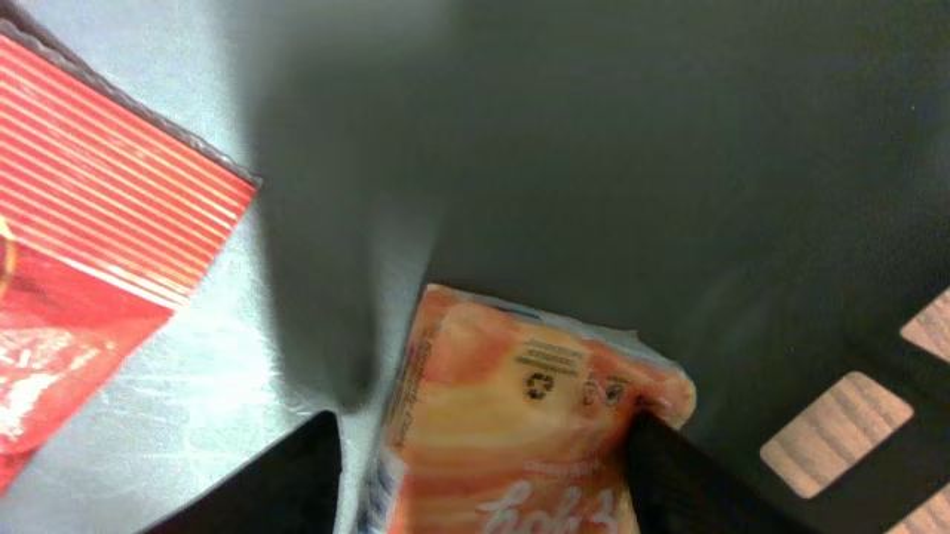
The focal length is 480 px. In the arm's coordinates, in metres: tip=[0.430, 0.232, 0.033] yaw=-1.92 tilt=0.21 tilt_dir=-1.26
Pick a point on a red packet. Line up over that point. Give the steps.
Red packet: at (123, 202)
Going straight down, the gripper lands at: (474, 438)
Offset right in the image ≈ -0.056 m
Offset up in the image ≈ 0.048 m
Image right, in the arm's axes = (cos(yaw), sin(yaw)) = (cos(-1.92), sin(-1.92)) = (-0.342, -0.940)
Image up, in the arm's axes = (-sin(yaw), cos(yaw)) = (0.940, -0.342)
Move = offset right × image right + offset up × image up = -0.056 × (-0.342, -0.940) + 0.048 × (0.940, -0.342) = (0.064, 0.036) m
New position = tip + move = (0.430, 0.232) + (0.064, 0.036) = (0.494, 0.268) m
Distance to move = √(0.064² + 0.036²) = 0.073 m
Lined up before moving (within 0.02 m)? 0.073 ≥ 0.02, so no
